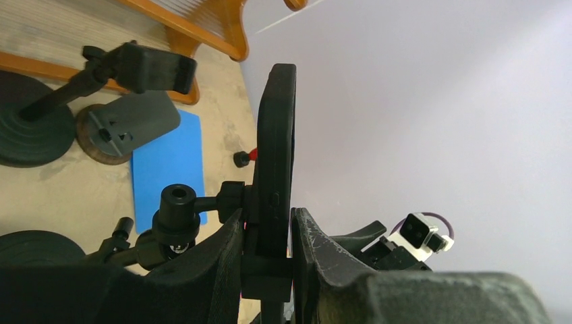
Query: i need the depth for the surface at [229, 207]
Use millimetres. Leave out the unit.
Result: 157
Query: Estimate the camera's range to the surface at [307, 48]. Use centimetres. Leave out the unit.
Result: 85.1
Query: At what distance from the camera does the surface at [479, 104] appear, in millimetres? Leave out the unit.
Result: 698
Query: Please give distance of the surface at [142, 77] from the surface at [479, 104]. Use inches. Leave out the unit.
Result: 29.5
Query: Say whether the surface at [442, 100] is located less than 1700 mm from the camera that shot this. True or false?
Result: True
